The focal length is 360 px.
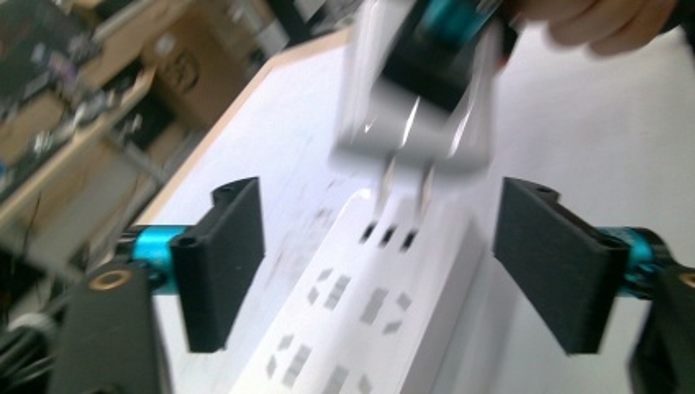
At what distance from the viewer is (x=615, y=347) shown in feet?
0.484

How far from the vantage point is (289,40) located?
259.4 cm

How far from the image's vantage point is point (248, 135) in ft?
1.569

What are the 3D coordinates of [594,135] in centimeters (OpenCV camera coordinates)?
(15.9, -3.9, 22.5)

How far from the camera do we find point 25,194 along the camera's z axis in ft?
4.599

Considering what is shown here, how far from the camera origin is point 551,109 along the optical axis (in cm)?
25.8

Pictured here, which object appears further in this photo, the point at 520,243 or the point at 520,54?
the point at 520,54

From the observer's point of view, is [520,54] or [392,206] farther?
[520,54]

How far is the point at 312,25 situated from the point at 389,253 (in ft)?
8.844

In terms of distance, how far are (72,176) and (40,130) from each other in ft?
1.839

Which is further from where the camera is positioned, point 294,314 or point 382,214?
point 382,214

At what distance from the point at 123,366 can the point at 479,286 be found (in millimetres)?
179

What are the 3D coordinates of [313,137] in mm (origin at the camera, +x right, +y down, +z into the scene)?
(-35, -65, 392)

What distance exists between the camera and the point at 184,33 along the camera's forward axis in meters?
2.340

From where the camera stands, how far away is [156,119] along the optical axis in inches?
92.04

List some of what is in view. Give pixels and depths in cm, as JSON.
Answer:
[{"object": "strip", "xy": [353, 337], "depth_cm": 16.9}, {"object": "charger", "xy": [418, 99], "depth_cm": 14.3}]

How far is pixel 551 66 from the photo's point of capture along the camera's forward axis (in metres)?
0.294

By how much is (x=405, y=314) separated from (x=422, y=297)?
0.011 m
